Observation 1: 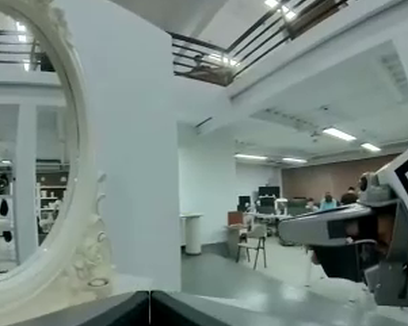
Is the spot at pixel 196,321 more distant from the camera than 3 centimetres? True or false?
True
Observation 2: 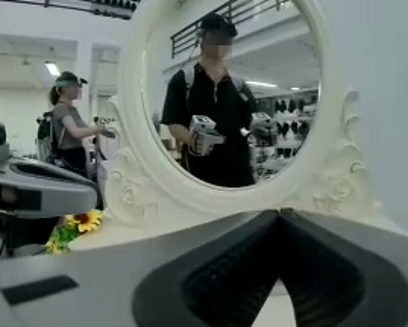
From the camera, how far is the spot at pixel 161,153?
58.7 centimetres
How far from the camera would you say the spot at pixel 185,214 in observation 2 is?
59.2 centimetres
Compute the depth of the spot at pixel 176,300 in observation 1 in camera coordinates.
8.5 centimetres
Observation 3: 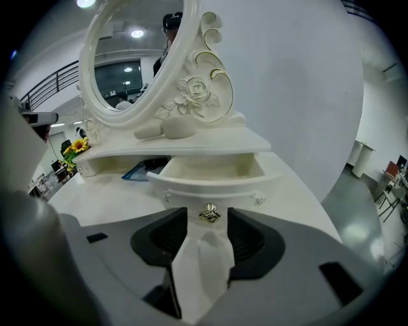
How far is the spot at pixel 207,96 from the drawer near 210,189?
20.3 centimetres
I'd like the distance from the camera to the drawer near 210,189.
9.9 centimetres
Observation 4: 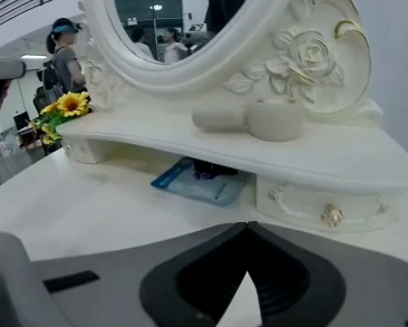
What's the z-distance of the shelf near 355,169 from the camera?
11.3 centimetres
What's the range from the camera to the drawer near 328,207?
14.0 centimetres
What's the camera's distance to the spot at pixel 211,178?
28.8 centimetres
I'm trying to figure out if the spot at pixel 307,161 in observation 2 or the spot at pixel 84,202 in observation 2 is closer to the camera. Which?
The spot at pixel 84,202 in observation 2
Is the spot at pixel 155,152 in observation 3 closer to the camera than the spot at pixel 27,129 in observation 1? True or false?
True
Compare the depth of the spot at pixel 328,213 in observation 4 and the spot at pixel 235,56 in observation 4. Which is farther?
The spot at pixel 235,56 in observation 4
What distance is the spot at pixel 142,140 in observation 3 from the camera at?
20.6 centimetres
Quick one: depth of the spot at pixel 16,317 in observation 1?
19.8 centimetres
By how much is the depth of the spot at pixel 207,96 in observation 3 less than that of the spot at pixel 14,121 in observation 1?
181.7 centimetres
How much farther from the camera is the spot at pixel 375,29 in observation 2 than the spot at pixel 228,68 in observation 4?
27.2 centimetres
